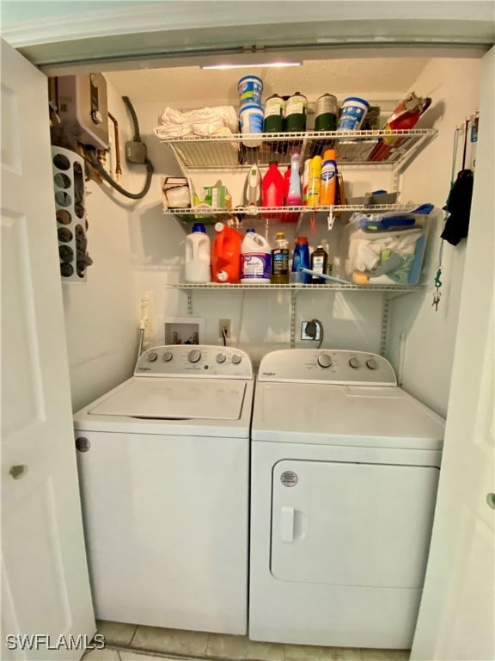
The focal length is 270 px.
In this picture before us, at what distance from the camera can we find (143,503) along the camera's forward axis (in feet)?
3.60

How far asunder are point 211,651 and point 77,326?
161cm

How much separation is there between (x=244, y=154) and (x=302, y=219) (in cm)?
53

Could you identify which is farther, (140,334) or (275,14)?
(140,334)

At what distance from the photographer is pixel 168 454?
106 cm

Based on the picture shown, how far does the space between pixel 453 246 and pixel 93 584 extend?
2217 millimetres

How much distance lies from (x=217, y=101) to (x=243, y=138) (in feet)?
2.04

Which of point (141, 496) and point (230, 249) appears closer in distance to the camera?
point (141, 496)

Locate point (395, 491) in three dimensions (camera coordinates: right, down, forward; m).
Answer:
(0.56, 0.61, 1.01)

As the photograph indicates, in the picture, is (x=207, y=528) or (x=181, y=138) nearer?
(x=207, y=528)

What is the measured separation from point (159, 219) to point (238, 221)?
589 mm

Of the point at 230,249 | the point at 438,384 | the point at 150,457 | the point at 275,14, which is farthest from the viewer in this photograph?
the point at 230,249

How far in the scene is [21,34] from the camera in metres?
0.78

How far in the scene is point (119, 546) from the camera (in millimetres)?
1147

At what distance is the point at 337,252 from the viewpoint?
72.3 inches

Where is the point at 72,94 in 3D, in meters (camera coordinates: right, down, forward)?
(-0.74, -0.99, 1.13)

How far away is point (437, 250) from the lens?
1.32m

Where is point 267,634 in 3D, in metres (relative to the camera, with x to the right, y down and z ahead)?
(0.09, 1.31, 1.16)

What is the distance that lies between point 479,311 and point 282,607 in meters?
1.37

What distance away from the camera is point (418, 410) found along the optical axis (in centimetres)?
124

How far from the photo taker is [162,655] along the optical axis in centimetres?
116

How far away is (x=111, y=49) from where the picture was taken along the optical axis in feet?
2.69

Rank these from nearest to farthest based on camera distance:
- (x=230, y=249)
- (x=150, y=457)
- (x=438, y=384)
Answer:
1. (x=150, y=457)
2. (x=438, y=384)
3. (x=230, y=249)
